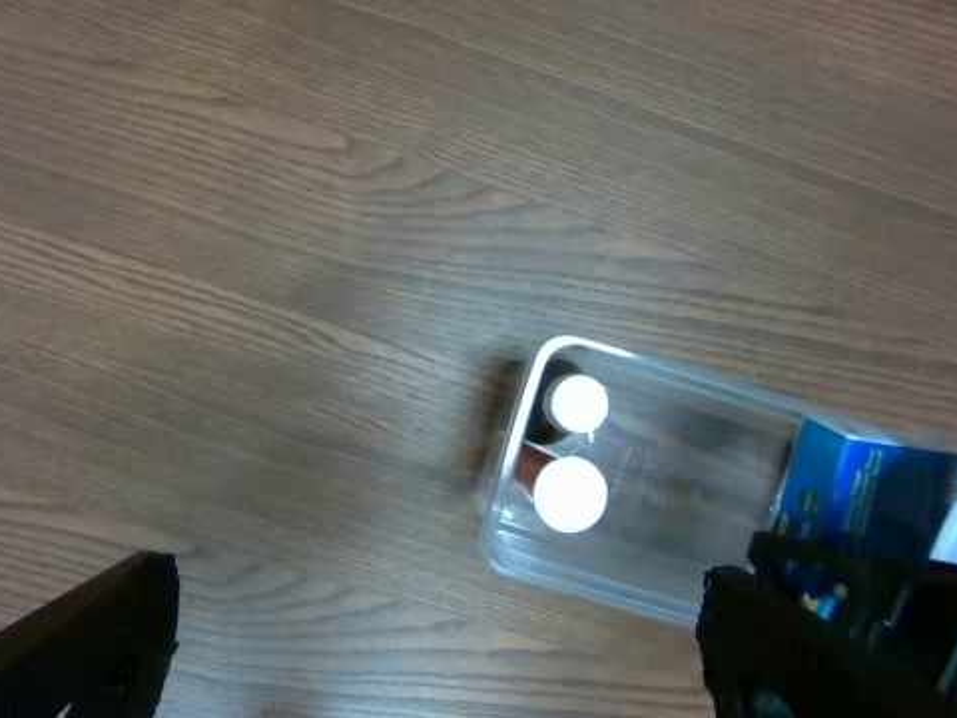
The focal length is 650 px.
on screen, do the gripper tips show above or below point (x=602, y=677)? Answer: above
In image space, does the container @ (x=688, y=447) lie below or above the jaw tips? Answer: above
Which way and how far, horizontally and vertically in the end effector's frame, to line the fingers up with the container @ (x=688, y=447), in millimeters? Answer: 174 mm to the right, then 180 mm down
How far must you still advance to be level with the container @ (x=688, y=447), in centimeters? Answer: approximately 30.8 cm
